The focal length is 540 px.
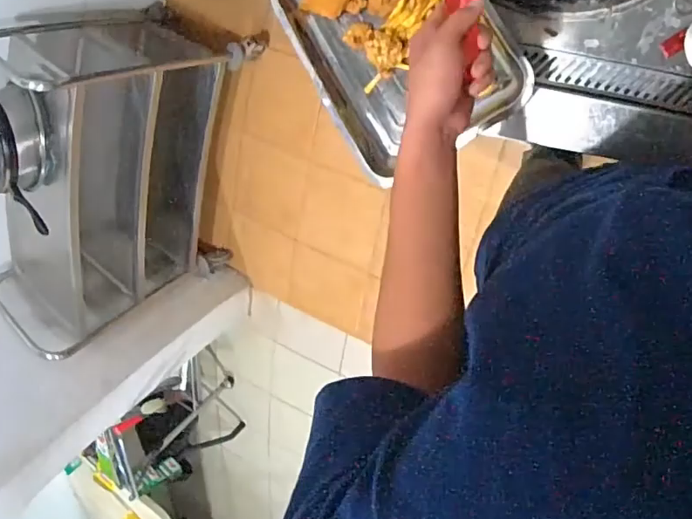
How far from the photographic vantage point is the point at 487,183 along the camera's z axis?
1450 mm

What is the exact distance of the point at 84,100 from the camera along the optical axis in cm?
112.7

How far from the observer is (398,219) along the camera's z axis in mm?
481

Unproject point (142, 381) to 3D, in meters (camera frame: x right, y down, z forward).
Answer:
(-0.710, 0.409, 1.681)

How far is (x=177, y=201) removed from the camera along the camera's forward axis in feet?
5.665

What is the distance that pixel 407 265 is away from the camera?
479 mm

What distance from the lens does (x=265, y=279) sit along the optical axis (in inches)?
85.35

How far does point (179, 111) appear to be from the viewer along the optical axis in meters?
1.567

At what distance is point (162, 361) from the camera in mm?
1731

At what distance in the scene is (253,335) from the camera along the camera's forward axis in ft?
7.085
